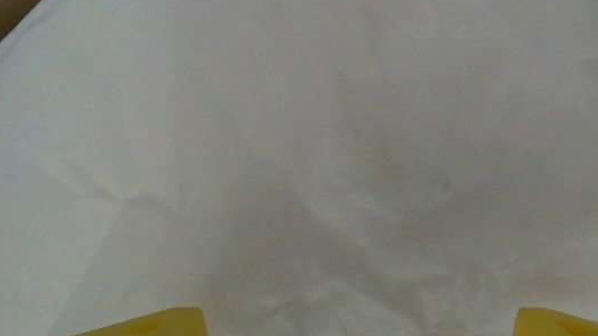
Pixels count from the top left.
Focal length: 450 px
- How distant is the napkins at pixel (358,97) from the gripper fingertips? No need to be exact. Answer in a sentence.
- The gap is 2 inches.
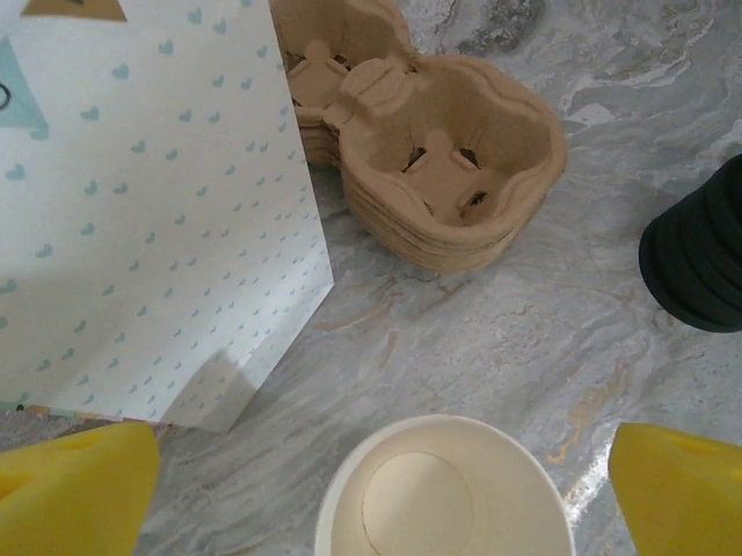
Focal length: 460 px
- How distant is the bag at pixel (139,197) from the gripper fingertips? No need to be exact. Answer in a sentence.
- The gap is 3 inches.
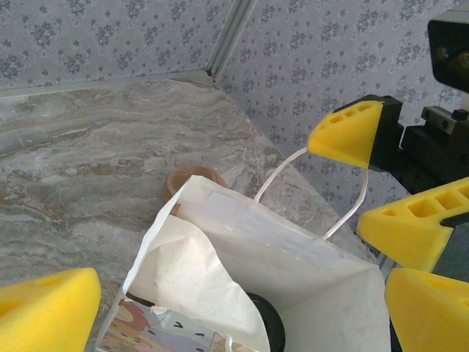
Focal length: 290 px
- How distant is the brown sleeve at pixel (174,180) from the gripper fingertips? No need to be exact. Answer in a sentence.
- The gap is 16 inches.
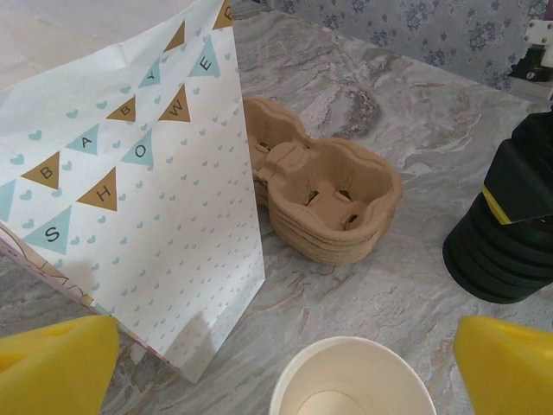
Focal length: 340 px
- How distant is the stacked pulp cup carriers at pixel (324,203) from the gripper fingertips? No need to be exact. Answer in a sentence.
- The gap is 10 inches.
